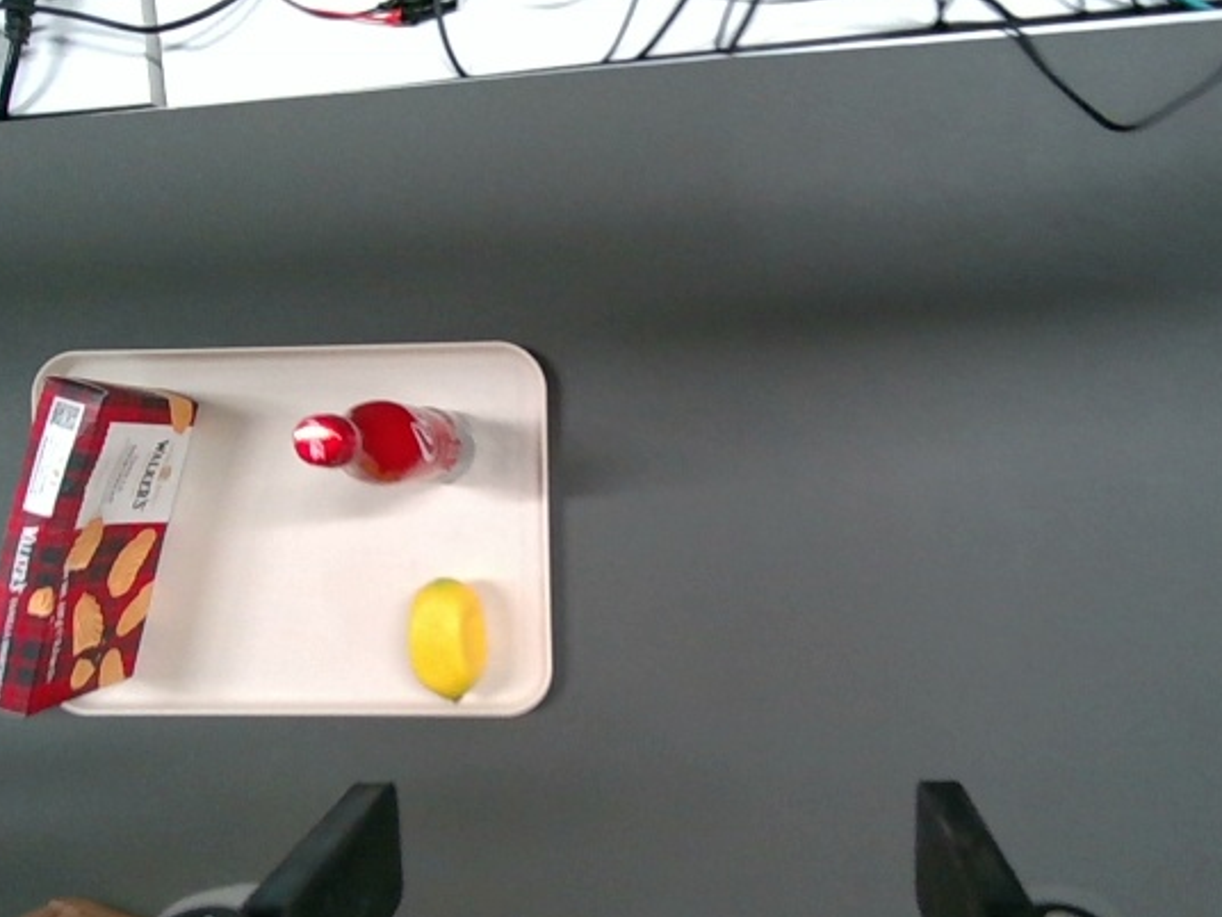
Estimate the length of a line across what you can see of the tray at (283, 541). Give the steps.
True span ~ 27.0 cm
Opposite edges: (289, 349), (298, 712)
Span in pixels = sqrt((298 - 289)**2 + (712 - 349)**2) = 363 px
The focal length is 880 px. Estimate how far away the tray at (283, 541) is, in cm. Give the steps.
Depth = focal length * true span / span in pixels = 880 * 27.0 / 363 = 65.5 cm
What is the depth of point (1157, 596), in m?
0.627
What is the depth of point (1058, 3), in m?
0.621
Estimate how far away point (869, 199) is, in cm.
62.9
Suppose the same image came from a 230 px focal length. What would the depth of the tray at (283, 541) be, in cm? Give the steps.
Depth = focal length * true span / span in pixels = 230 * 27.0 / 363 = 17.1 cm
